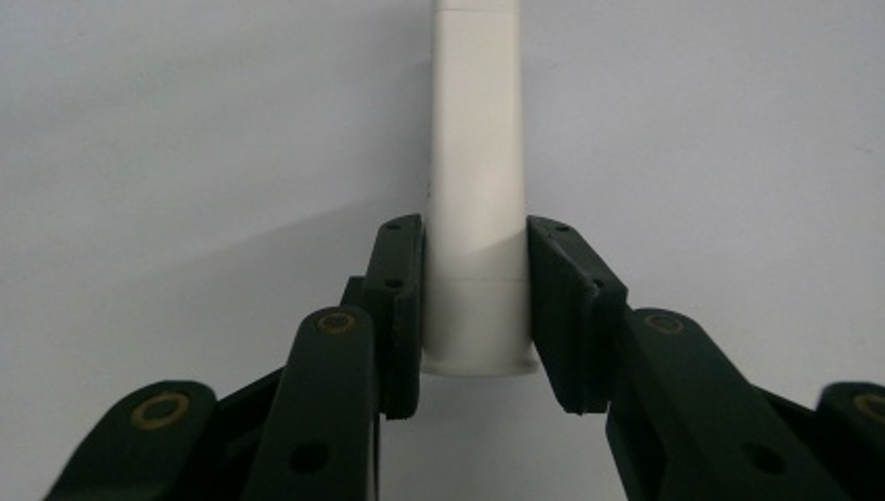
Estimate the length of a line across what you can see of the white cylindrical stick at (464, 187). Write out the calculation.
Actual size ≈ 2.0 cm
Opposite edges: (431, 187), (522, 187)
Size in pixels = 522 - 431 = 91 px
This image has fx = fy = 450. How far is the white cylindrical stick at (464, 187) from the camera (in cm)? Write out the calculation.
Depth = focal length × actual size / size in pixels = 450 × 2.0 / 91 = 9.9 cm
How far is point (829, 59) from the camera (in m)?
0.149
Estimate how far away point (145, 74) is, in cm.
11.7
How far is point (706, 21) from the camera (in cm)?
14.3
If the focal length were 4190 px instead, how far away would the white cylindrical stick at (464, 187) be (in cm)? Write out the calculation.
Depth = focal length × actual size / size in pixels = 4190 × 2.0 / 91 = 92.1 cm
